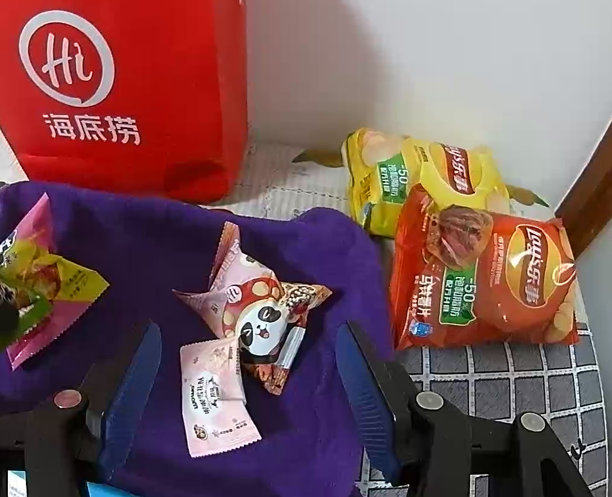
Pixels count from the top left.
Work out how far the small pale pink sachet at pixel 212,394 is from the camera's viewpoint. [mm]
211 millimeters
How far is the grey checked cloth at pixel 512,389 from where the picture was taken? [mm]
260 millimeters
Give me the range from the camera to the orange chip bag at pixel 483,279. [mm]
256 millimeters
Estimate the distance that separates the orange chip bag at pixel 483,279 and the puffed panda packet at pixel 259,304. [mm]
165 millimeters
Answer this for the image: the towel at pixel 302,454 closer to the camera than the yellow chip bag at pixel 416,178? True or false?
true
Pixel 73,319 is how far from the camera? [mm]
230 millimeters
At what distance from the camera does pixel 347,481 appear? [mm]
185 millimeters
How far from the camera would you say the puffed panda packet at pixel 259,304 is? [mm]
230 millimeters
